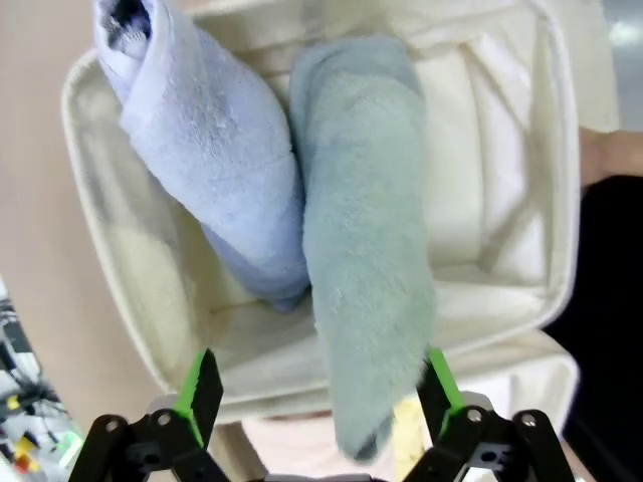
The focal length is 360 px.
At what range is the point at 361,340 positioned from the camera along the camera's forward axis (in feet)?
0.42

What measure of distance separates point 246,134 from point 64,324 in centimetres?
33.6

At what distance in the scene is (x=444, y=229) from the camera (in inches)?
12.04

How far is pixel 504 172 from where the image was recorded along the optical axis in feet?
0.89

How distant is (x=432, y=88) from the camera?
0.877ft

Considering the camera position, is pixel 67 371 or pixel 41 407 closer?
pixel 67 371

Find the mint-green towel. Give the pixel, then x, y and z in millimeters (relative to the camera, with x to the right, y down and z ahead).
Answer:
[367, 261], at (18, 5, 142)

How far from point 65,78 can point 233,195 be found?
9.78 inches

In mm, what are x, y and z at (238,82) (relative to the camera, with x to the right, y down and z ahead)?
(-43, -85, 170)

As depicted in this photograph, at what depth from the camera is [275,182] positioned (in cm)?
20.1

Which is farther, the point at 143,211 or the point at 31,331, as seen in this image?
the point at 31,331

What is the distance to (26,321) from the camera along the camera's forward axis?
338mm

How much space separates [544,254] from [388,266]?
0.529 ft

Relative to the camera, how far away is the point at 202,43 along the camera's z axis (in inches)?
5.63

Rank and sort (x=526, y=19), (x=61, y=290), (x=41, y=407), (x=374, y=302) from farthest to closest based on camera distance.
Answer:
(x=41, y=407), (x=61, y=290), (x=526, y=19), (x=374, y=302)

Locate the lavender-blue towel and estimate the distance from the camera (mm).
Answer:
(212, 151), 167 mm

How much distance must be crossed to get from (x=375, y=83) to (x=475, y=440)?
0.588ft

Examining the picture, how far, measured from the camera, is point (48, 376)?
1.191 ft

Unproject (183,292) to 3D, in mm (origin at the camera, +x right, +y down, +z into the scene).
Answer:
(-93, 29, 232)
